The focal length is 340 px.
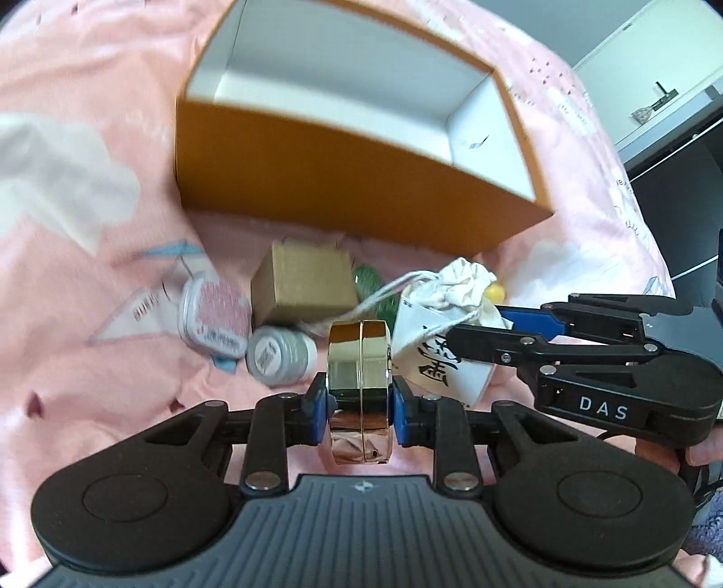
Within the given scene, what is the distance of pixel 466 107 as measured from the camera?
36.8 centimetres

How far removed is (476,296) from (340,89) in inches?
12.37

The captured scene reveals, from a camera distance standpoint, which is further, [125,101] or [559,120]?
[559,120]

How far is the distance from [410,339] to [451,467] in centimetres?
12.5

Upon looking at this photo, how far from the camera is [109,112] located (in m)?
0.16

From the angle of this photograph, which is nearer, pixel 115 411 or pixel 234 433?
pixel 234 433

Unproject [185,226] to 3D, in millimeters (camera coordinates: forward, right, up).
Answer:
(205, -121, 52)

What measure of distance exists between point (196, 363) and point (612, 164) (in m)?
1.15

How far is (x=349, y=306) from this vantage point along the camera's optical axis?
0.23 metres

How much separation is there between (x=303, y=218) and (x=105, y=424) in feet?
0.68

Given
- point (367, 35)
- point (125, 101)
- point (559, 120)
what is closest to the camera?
point (125, 101)

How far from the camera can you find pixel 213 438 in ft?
0.24

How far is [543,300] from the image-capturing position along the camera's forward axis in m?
0.32

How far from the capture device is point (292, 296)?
20.8 cm

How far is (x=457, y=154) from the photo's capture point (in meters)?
0.38

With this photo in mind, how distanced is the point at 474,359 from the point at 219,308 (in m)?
0.16

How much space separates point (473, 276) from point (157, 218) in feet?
0.64

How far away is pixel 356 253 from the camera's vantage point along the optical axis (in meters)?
0.30

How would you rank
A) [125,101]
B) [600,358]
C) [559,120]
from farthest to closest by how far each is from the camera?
[559,120]
[125,101]
[600,358]

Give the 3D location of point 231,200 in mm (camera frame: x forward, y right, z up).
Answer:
(230, -97, 76)

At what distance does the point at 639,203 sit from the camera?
5.196 feet

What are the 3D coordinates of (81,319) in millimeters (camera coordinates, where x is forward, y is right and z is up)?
(122, -137, -8)

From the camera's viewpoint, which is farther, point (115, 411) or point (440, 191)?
point (440, 191)
